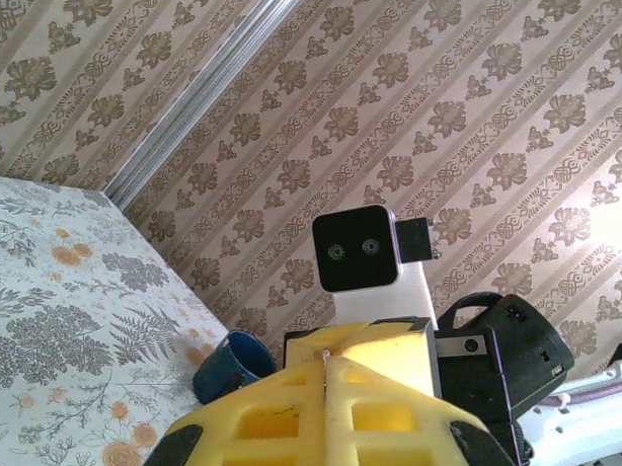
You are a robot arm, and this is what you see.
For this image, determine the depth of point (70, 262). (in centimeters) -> It's about 56.4 cm away.
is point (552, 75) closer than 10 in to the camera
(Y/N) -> N
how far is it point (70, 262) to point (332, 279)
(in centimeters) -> Just about 50.5 cm.
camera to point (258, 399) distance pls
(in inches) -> It's roughly 2.8 in from the lens.
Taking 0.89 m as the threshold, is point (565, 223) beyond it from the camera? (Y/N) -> N
